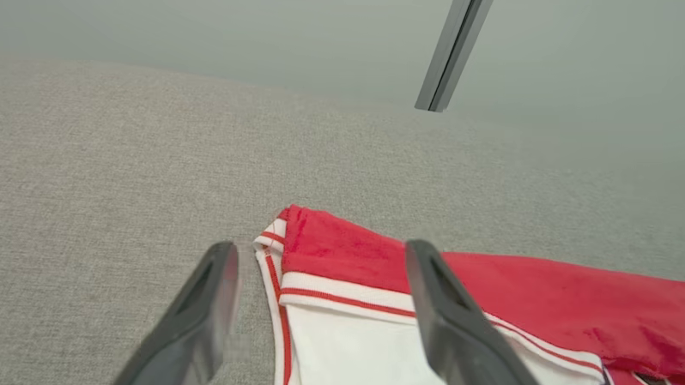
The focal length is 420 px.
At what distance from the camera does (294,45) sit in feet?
2.204

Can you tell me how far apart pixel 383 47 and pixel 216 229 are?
0.524 meters

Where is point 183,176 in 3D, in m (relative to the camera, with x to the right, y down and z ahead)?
(-0.110, -0.011, 0.289)

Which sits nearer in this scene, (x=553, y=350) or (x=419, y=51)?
(x=553, y=350)

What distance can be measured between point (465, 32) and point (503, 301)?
571 millimetres

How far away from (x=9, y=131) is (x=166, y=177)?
0.125 m

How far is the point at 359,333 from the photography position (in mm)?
211

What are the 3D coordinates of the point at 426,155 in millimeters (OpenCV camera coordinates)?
(73, -33, 380)

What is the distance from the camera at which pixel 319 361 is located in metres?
0.195

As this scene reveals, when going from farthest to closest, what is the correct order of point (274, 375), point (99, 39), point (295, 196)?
point (99, 39) → point (295, 196) → point (274, 375)

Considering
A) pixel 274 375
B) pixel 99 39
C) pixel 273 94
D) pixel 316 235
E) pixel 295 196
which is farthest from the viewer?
pixel 99 39

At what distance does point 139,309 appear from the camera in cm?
20.6

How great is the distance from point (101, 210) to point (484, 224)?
255 millimetres

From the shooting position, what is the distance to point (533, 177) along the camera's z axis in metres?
0.389

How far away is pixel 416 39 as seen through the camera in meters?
0.689

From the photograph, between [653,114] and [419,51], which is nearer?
[419,51]

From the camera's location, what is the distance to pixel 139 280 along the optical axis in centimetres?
21.8

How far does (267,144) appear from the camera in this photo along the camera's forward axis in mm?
343

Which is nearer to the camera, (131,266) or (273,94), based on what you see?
(131,266)

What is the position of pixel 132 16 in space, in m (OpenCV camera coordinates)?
(-0.314, -0.263, 0.618)

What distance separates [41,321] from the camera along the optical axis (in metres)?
0.191

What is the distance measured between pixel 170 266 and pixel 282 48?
20.48 inches

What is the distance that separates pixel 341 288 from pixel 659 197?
1.218ft
